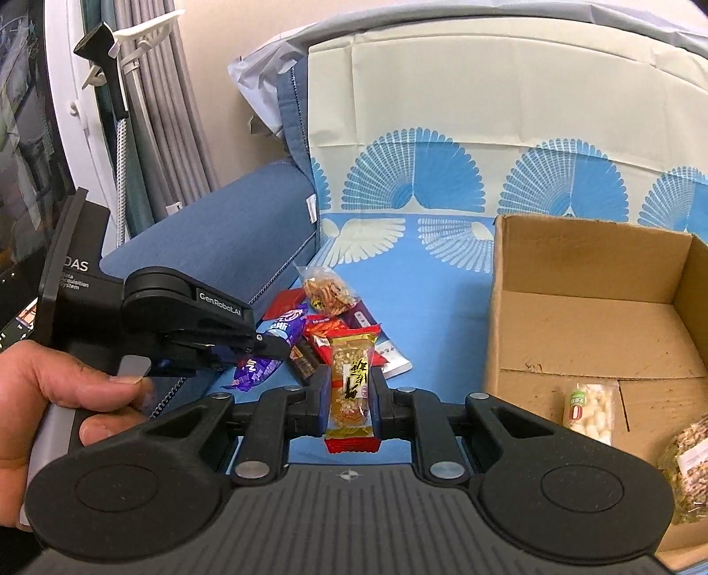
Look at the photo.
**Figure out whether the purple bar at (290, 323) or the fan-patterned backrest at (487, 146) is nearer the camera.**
the purple bar

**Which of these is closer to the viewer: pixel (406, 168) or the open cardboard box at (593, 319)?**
the open cardboard box at (593, 319)

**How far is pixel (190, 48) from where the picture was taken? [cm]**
71.5 cm

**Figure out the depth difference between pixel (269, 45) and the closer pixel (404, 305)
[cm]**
13.6 cm

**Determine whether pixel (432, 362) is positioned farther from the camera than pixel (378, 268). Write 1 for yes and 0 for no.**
0

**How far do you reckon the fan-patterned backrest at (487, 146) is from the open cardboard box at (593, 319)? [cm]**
35.4 cm

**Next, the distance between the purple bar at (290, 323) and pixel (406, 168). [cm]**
41.1 cm

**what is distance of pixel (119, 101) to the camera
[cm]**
50.3 cm

